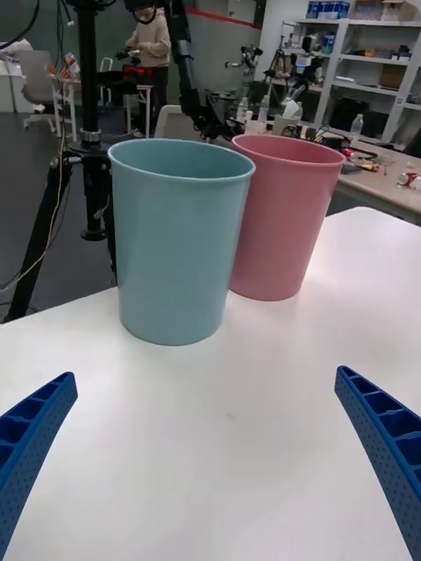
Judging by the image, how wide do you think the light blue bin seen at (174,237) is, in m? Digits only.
0.145
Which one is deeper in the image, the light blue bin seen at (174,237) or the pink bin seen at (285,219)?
pink bin
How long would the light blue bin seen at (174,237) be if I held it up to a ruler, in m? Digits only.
0.266
